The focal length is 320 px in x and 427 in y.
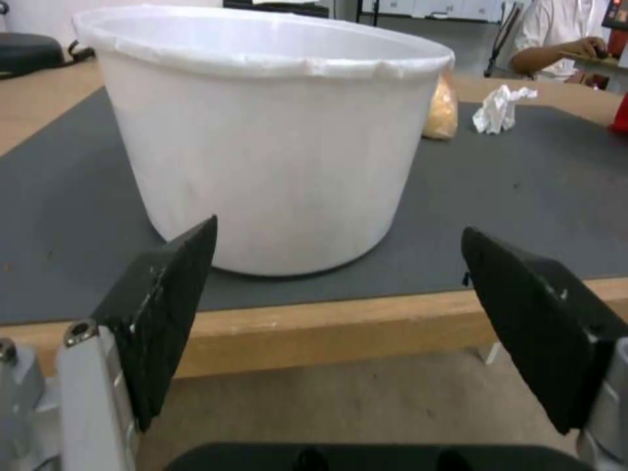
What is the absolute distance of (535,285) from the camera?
8.8 cm

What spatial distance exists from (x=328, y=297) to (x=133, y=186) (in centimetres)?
18.0

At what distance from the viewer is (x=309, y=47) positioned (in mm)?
320

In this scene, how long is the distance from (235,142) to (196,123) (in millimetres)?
19

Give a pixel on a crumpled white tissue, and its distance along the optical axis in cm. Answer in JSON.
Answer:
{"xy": [500, 108], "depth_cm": 44.1}

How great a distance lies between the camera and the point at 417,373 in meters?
1.196

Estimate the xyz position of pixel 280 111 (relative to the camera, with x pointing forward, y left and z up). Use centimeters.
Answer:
(14.4, 1.6, 4.2)

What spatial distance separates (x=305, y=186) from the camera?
0.169 metres

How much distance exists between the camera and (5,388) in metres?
0.066

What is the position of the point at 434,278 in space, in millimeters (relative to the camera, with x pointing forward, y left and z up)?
(209, -78, -21)

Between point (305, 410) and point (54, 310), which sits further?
point (305, 410)

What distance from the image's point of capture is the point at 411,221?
0.851ft

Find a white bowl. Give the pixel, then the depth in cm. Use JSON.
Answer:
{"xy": [269, 137], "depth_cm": 15.1}

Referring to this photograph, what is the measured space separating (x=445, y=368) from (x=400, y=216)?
3.684 ft

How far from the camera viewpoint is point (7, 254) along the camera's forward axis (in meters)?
0.184

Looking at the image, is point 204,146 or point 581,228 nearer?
point 204,146

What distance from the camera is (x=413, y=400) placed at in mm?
1109

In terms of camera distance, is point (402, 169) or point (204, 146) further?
point (402, 169)

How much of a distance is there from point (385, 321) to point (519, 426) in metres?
1.189
